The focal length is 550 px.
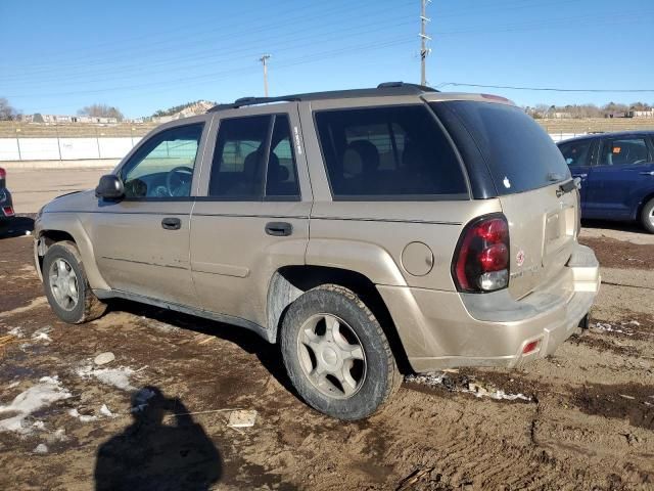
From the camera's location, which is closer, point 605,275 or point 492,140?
point 492,140

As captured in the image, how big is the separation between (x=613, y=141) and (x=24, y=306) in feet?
30.2

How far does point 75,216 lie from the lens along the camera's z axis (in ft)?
16.4

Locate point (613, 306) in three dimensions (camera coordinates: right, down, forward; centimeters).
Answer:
(282, 60, 536)

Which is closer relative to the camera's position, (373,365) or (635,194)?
(373,365)

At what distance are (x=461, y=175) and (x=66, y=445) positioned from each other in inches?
108

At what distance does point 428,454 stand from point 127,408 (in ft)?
6.55

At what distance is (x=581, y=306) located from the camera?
3398 millimetres

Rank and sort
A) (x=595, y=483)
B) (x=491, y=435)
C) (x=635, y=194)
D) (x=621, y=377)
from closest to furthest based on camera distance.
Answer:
1. (x=595, y=483)
2. (x=491, y=435)
3. (x=621, y=377)
4. (x=635, y=194)

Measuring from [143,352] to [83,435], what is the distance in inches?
53.0

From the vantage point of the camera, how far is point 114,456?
3090mm

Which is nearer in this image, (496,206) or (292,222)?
(496,206)

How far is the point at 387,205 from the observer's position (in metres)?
3.03

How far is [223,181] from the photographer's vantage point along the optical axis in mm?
3918

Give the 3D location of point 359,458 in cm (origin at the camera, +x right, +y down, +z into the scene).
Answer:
(18, 117, 300)

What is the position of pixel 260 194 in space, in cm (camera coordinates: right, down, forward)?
(-45, -34, 365)

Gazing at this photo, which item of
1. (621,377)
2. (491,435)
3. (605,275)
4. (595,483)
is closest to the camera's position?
(595,483)

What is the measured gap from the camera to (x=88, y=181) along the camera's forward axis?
24734mm

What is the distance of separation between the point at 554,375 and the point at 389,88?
91.6 inches

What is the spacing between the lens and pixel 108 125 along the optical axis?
65312 millimetres

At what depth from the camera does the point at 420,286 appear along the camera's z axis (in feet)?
9.50

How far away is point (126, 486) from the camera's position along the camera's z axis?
2824 mm

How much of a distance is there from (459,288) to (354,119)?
4.12ft
